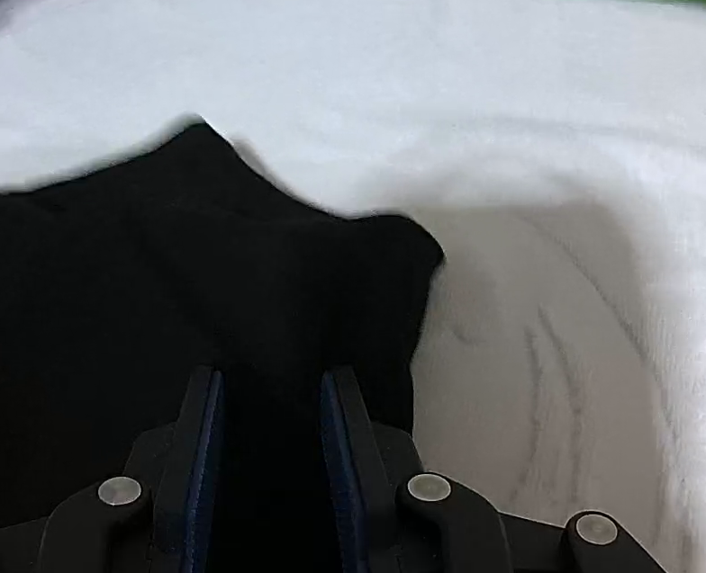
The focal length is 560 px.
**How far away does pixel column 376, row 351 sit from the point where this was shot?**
Pixel column 376, row 351 sits about 0.136 m away.

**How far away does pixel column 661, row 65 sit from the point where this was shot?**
Pixel column 661, row 65 sits about 0.205 m away.

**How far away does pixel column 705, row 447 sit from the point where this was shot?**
Pixel column 705, row 447 sits about 0.117 m away.

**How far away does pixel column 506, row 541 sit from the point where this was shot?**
Pixel column 506, row 541 sits about 0.075 m away.

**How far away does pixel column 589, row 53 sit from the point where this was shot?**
Pixel column 589, row 53 sits about 0.217 m away.

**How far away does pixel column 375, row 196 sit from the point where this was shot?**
Pixel column 375, row 196 sits about 0.185 m away.

